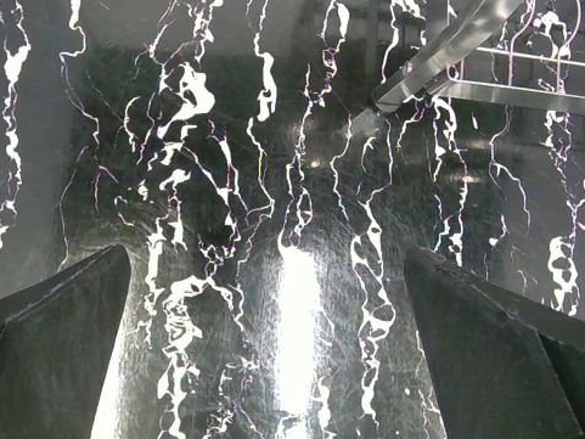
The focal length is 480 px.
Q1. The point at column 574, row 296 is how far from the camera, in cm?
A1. I'd estimate 38.8 centimeters.

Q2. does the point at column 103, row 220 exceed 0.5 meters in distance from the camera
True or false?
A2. false

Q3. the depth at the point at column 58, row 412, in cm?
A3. Roughly 10.0 centimeters from the viewpoint.

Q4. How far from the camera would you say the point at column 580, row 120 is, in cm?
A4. I'd estimate 39.8 centimeters.

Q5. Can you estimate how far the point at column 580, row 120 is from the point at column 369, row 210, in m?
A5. It's about 0.202 meters.

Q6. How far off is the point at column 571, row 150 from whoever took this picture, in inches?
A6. About 15.5 inches from the camera.

